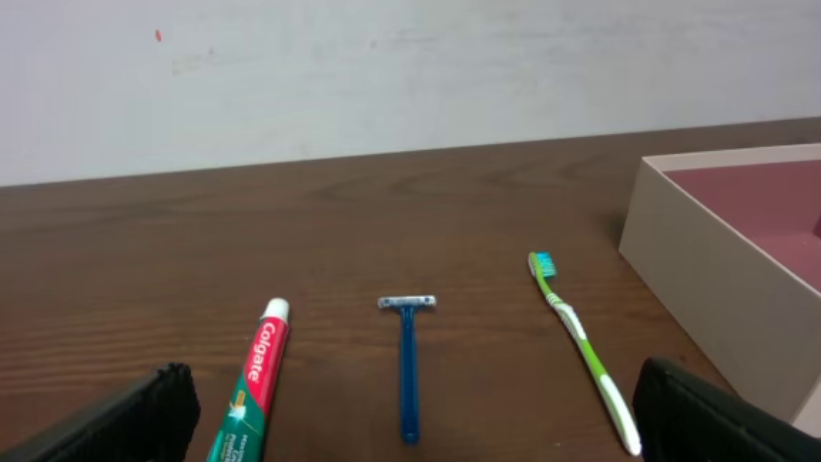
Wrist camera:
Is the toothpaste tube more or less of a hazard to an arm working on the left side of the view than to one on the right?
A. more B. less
A
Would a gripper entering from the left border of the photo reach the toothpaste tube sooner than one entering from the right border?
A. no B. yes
B
